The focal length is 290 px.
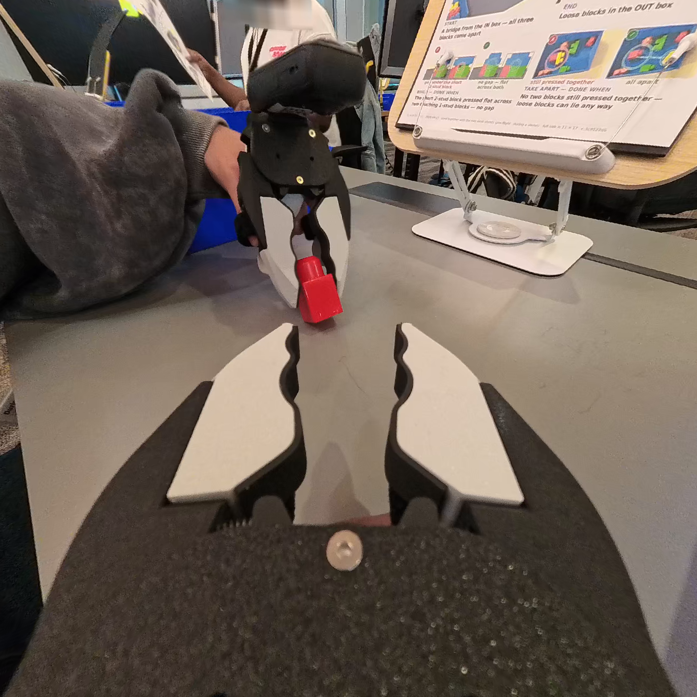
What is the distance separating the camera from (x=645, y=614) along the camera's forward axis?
133mm

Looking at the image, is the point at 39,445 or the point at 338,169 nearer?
the point at 39,445

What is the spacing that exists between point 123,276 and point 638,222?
1739 mm

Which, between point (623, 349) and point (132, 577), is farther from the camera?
point (623, 349)

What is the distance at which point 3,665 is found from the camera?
0.667 ft

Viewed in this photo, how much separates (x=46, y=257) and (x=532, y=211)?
27.09 inches

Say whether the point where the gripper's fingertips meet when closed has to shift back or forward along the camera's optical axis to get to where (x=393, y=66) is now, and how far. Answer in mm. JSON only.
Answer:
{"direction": "forward", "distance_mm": 834}

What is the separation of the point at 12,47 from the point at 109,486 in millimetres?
5139

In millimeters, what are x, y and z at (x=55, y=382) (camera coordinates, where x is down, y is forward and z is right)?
(28, 243, -243)

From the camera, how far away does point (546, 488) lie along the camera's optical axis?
0.206ft

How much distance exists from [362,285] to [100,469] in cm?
28.5

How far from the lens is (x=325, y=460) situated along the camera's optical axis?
190 mm

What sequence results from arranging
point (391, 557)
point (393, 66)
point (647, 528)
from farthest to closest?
point (393, 66), point (647, 528), point (391, 557)

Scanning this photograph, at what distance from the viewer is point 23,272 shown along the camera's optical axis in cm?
27.6

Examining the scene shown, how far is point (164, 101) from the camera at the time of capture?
259 millimetres

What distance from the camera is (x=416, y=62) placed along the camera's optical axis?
377mm

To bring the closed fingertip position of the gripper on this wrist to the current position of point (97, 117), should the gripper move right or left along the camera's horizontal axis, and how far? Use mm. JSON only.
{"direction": "left", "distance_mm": 218}

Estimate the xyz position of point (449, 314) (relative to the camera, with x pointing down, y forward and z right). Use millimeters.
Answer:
(-35, 304, 106)

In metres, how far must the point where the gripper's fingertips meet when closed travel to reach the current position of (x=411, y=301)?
0.199

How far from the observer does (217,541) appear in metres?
0.050

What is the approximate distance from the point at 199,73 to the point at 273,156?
129.8 cm

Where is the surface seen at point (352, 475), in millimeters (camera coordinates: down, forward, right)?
(79, 182, 3)

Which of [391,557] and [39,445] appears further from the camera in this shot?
[39,445]

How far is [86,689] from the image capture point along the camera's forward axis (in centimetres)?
3.6

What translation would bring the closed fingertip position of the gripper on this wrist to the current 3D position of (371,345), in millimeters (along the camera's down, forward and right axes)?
(6, 128, 22)

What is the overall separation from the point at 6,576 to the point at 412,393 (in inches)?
14.89

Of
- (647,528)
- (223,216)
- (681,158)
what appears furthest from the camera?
(223,216)
